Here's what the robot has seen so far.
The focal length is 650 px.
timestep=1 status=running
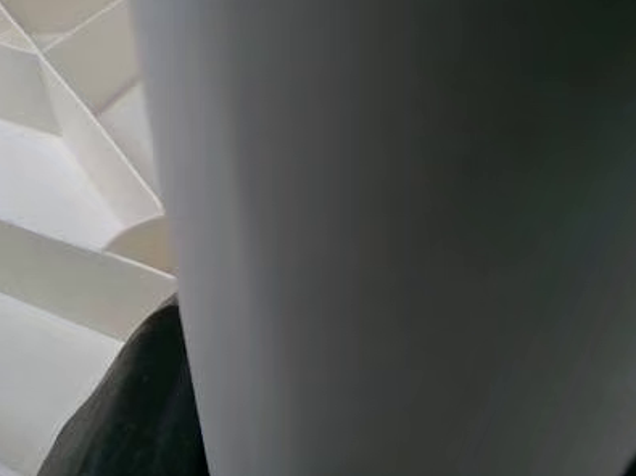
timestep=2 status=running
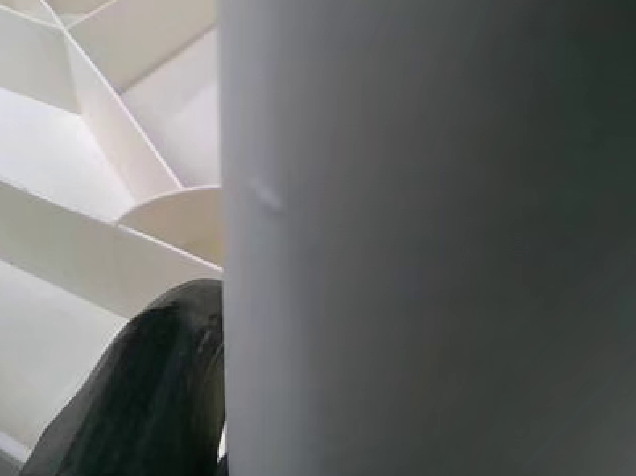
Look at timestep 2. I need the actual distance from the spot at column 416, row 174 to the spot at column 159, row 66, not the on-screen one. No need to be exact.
about 19 centimetres
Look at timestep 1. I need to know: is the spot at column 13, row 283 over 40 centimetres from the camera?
no
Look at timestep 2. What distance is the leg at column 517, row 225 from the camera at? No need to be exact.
about 4 centimetres
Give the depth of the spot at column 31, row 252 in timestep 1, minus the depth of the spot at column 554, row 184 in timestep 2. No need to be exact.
10 centimetres
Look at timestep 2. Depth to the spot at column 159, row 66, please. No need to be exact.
about 22 centimetres
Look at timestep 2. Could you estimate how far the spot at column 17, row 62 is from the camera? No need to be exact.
about 20 centimetres
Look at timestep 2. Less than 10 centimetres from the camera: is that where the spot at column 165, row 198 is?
no
